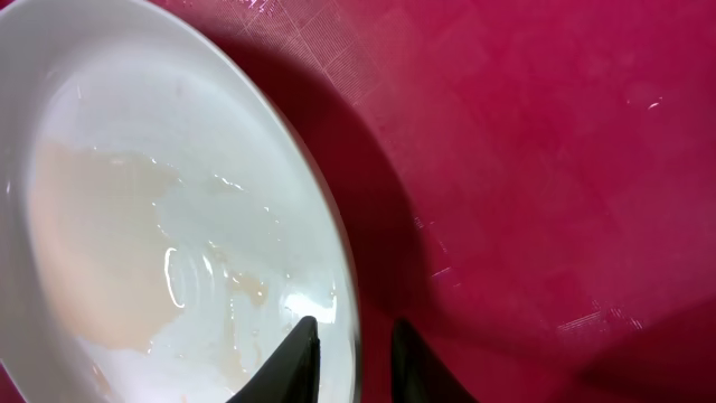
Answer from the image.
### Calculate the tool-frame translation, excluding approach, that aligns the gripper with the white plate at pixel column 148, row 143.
2.9 in left, 1.4 in up

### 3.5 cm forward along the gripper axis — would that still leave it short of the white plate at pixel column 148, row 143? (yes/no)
Yes

